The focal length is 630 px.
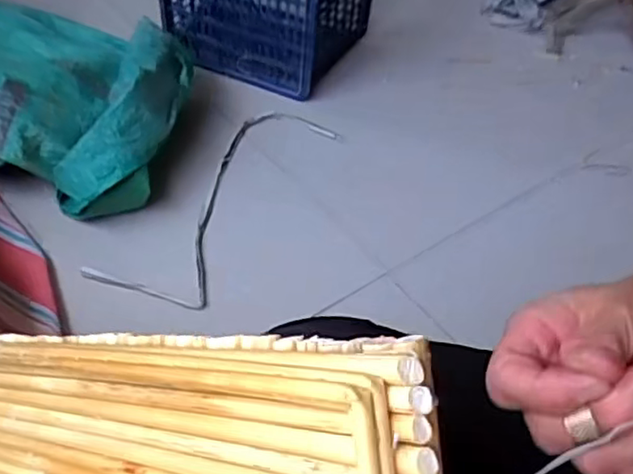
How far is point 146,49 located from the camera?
0.946 m

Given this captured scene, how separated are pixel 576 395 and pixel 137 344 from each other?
174mm

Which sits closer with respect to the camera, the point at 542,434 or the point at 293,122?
the point at 542,434

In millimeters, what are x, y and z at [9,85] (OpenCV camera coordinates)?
(-429, -211, 875)

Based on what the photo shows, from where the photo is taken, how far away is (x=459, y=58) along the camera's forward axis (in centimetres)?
135.9

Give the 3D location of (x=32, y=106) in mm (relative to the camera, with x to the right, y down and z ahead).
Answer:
(-395, -182, 874)

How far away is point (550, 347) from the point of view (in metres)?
0.287

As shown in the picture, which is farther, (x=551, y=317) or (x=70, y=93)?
(x=70, y=93)

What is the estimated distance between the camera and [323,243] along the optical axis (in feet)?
3.022

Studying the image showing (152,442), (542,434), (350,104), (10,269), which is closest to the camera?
(152,442)

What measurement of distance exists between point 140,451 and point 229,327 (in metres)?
0.614

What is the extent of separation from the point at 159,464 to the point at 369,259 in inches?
27.71

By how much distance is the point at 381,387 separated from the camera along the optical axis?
0.528ft

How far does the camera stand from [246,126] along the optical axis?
107.7 cm

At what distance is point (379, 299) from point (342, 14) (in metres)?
0.587

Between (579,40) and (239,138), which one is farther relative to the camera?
(579,40)

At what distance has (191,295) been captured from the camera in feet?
2.791

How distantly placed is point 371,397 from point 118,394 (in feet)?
0.424

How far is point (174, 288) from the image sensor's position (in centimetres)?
85.3

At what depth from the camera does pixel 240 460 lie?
8.01 inches

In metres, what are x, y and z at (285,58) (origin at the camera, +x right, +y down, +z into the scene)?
(-0.056, -0.319, 1.131)

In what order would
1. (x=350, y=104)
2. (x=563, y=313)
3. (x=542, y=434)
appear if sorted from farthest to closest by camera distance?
1. (x=350, y=104)
2. (x=563, y=313)
3. (x=542, y=434)

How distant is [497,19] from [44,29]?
98.1 centimetres
